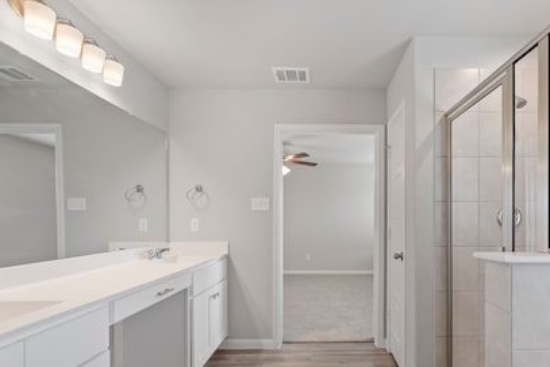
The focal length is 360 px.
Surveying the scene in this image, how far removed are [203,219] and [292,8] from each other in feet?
6.36

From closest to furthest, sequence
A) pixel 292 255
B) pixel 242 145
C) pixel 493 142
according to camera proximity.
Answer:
pixel 493 142, pixel 242 145, pixel 292 255

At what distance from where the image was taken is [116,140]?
2806 millimetres

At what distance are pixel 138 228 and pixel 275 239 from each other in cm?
110

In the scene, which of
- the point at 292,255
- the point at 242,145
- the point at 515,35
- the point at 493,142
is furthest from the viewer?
the point at 292,255

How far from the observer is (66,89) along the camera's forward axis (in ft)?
7.47

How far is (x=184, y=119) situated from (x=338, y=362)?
251 centimetres

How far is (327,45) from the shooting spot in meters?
2.57

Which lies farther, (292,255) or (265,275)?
(292,255)

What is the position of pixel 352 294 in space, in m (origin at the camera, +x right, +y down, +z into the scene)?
(1.22, 1.75, 5.44)

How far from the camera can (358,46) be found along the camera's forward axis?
2554 millimetres

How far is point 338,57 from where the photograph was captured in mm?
2731

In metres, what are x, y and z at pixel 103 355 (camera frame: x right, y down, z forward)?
(-0.69, 0.71, 1.53)

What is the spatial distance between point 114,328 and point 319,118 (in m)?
2.30

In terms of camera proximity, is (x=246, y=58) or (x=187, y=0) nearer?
(x=187, y=0)

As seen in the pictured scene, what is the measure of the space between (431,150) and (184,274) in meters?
1.80

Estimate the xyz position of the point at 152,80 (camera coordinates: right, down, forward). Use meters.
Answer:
(-0.97, -0.82, 3.27)

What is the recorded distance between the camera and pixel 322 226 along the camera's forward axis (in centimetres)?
780

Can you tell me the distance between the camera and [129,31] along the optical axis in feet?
8.50

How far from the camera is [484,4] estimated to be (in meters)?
2.02

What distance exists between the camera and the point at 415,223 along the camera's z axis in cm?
228

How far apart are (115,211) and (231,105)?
1360 mm
